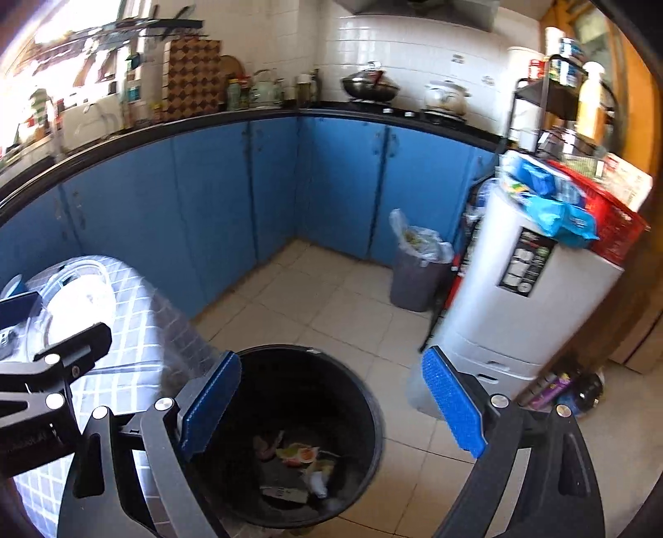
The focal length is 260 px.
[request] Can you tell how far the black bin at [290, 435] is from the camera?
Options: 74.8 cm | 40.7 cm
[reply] 40.7 cm
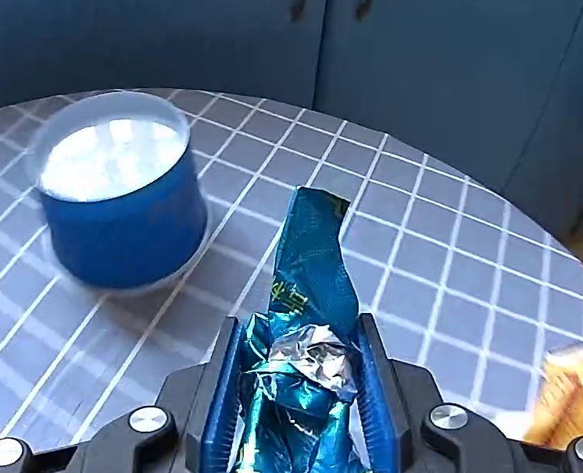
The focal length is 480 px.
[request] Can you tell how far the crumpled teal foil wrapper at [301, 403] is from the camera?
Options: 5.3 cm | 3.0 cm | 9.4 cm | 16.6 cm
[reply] 9.4 cm
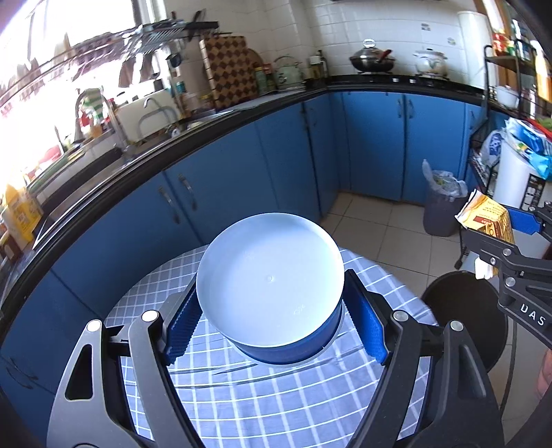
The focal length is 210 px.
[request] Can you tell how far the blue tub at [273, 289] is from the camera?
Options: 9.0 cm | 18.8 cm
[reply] 9.0 cm
